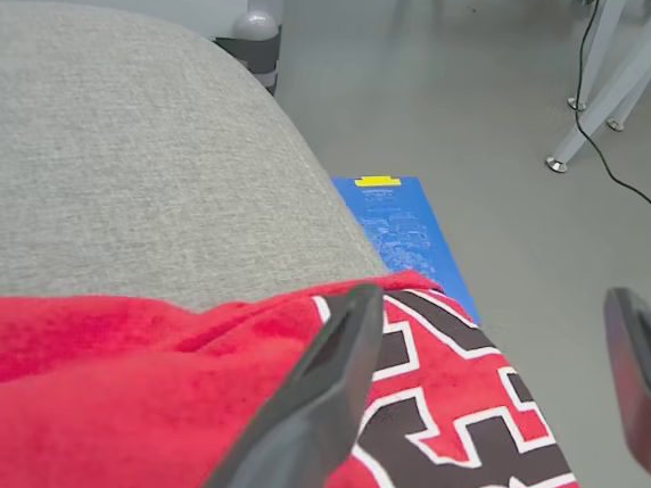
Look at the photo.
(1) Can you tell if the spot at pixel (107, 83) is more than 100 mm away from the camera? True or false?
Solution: True.
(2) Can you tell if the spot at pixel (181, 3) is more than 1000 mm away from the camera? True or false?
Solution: False.
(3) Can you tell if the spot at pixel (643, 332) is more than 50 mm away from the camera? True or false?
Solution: True.
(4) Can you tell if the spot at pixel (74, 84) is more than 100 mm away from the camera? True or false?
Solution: True.
